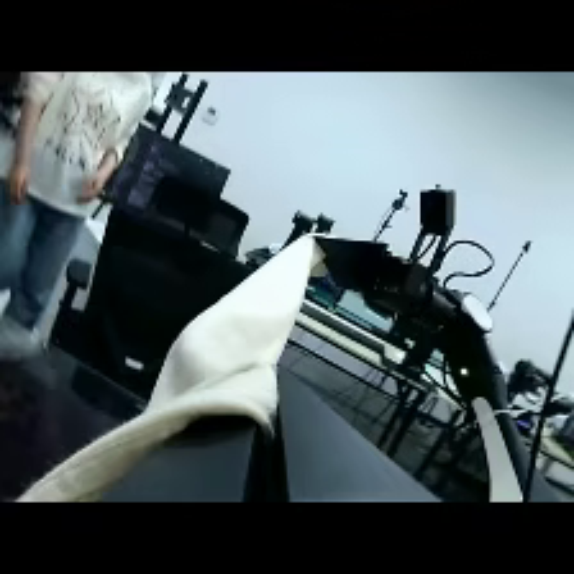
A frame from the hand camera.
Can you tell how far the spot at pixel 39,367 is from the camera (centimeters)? The camera is 123.5 cm from the spot at pixel 39,367.
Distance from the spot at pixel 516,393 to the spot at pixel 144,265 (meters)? Somewhere around 1.971 m.
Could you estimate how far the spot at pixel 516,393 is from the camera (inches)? I'd estimate 116.4 in.
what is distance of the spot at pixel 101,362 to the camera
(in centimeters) That's 204.2 cm.
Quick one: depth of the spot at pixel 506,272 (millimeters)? About 4113 mm.
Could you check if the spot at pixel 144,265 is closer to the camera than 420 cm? Yes
